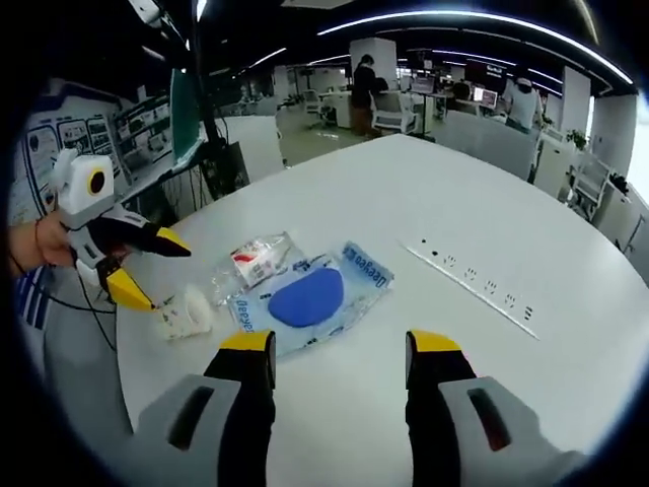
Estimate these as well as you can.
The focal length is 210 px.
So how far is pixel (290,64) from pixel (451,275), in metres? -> Close to 5.644 metres.
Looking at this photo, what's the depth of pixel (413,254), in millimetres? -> About 337 millimetres.
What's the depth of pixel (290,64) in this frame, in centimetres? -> About 384.1 centimetres.
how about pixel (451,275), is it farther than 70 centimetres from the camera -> No
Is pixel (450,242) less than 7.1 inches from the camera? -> No
